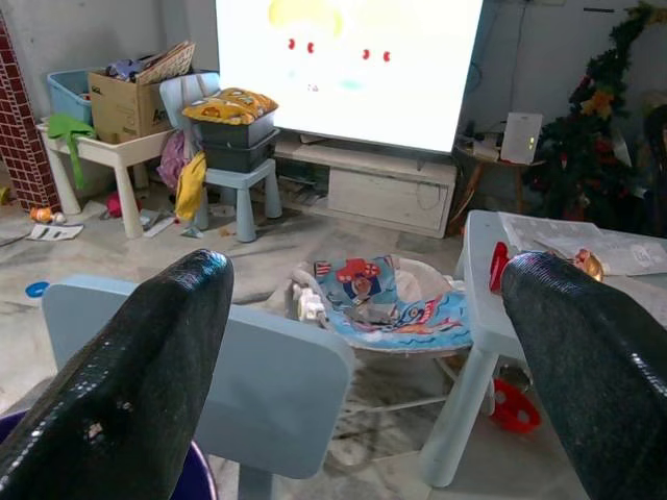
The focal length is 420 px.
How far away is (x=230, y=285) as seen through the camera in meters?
0.10

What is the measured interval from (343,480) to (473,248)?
59.7 cm

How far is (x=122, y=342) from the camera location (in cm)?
6.3

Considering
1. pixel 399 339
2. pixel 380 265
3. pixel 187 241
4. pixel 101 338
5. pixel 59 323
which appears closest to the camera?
pixel 101 338

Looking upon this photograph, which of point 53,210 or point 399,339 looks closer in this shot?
point 399,339

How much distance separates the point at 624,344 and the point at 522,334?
0.03m

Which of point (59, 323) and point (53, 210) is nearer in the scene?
point (59, 323)

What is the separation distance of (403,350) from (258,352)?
43.6cm

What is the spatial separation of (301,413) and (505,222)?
818mm

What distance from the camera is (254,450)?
0.46 m

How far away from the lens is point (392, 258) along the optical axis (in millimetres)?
1373

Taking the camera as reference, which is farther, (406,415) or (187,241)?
(187,241)

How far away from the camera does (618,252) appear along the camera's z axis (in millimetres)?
930

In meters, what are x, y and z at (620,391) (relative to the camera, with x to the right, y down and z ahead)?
(0.044, 0.022, 0.063)

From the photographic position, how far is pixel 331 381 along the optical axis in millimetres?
408

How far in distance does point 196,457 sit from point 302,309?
634 millimetres

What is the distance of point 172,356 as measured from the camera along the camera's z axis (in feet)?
0.22

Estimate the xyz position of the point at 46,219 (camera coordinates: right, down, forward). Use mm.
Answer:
(-1233, -118, 1833)

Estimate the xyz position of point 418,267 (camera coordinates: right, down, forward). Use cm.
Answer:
(26.3, 6.2, 124.2)

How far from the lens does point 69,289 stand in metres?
0.46

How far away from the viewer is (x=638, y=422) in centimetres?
6.0

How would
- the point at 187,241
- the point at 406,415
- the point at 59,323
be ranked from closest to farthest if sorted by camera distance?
the point at 59,323, the point at 406,415, the point at 187,241

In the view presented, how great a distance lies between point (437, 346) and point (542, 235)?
1.387 ft
